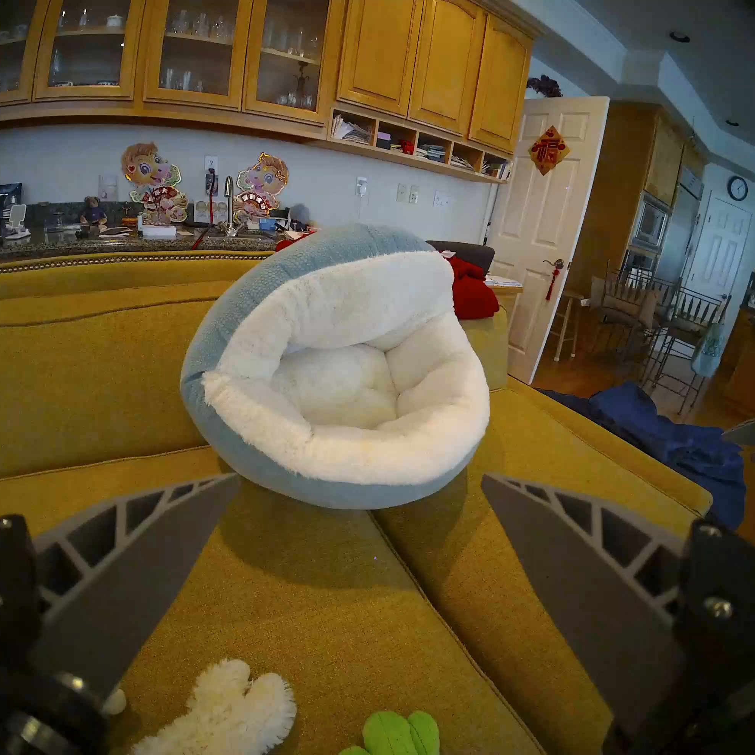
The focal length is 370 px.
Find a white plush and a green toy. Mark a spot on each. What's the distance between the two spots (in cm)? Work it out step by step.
White plush: pixel (351, 376), depth ≈ 63.9 cm
Green toy: pixel (388, 732), depth ≈ 25.3 cm
Offset in the image plane ≈ 29.2 cm
Depth offset = 63.9 - 25.3 = 38.6 cm
Total distance = √(offset in the image plane² + depth offset²) = √(29.2² + 38.6²) = 48.4 cm
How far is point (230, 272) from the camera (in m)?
0.84
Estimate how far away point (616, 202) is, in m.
2.94
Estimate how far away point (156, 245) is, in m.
1.25
